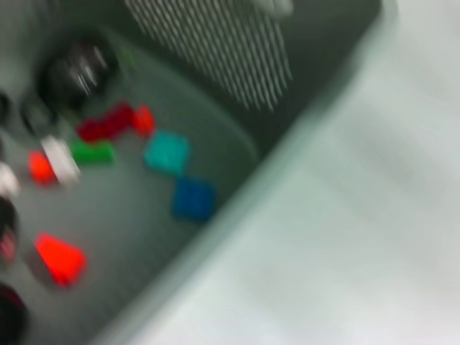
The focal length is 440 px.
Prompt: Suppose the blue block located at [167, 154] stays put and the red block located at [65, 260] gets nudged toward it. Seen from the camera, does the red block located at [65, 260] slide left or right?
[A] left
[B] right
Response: B

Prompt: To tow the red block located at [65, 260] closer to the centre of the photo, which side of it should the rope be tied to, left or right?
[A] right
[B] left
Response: A

